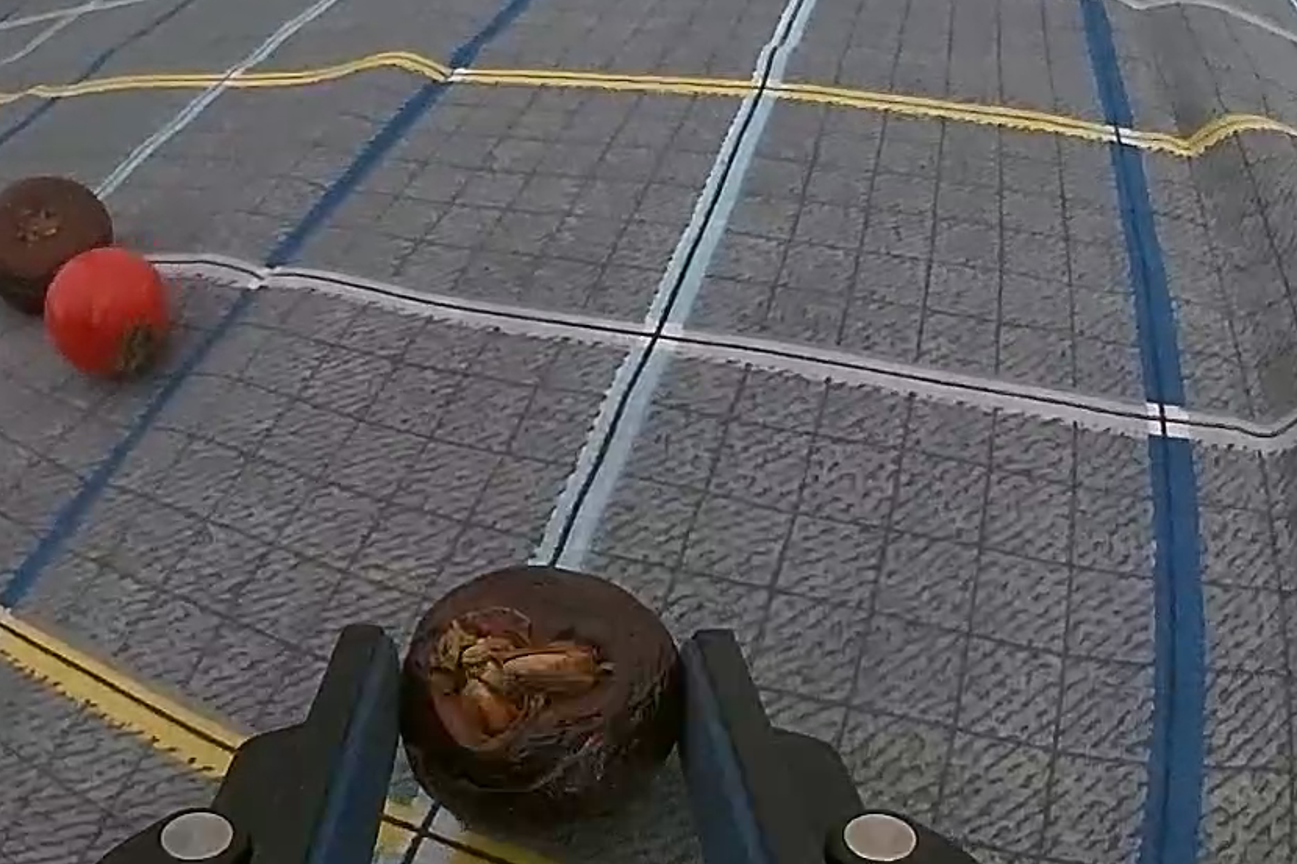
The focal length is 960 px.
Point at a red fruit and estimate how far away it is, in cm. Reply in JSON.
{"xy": [107, 322], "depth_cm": 20.8}
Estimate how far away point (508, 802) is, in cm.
11.1
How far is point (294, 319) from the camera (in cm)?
22.3
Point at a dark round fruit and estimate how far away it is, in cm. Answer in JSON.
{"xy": [541, 696], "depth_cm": 11.0}
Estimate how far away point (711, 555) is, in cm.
15.7
